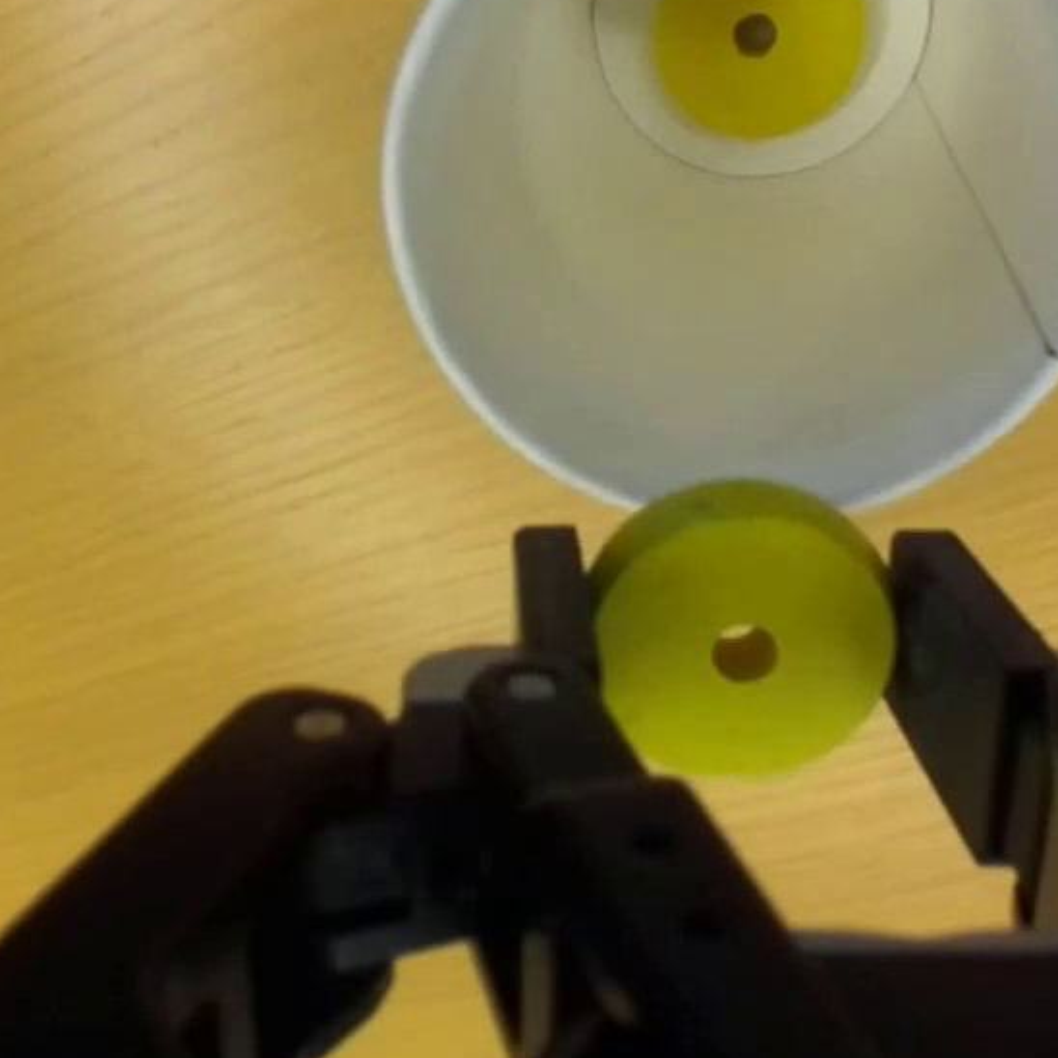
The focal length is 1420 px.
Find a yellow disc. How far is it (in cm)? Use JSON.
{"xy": [757, 26], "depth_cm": 26.0}
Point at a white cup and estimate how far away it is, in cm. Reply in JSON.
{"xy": [782, 300], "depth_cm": 23.9}
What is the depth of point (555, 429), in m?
0.206
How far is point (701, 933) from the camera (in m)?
0.088
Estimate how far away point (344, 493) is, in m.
0.335
